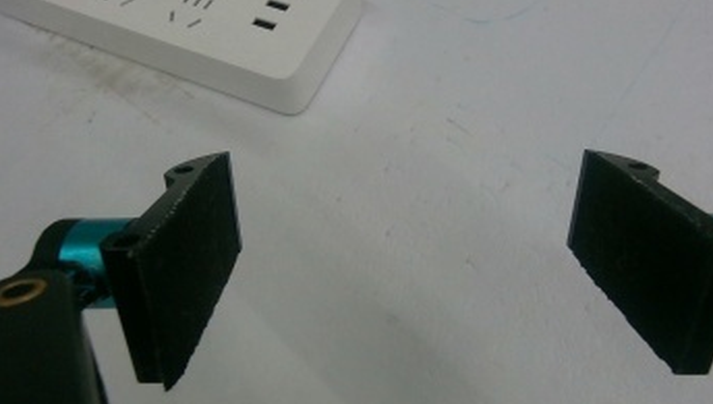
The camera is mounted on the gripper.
[request] depth of the point at 512,347
Use centimetres. Reply in plain English.
[reply] The z-distance from the camera to the point at 512,347 is 18.3 cm.
[request] For my depth test, please say which of the point at 148,357 and the point at 316,400 is the farther object. Reply in plain English.
[reply] Between the point at 316,400 and the point at 148,357, the one that lies farther from the camera is the point at 316,400.
[request] How far does the camera sit from the point at 471,328? Use centimetres. Reply in plain English.
[reply] The scene depth at the point at 471,328 is 18.7 cm.
[request] how far away is the point at 697,191 from the point at 351,402
Use centimetres. Reply in plain English.
[reply] In the real scene, the point at 351,402 and the point at 697,191 are separated by 18.5 cm, point to point.
[request] How far is the point at 496,150 from me, looking through this camera? Use centimetres. Reply in plain English.
[reply] The point at 496,150 lies at roughly 22.2 cm from the camera.
[request] From this vantage point, how far off is the point at 697,191? Use centimetres. Reply in plain English.
[reply] The distance between the lens and the point at 697,191 is 20.6 cm.
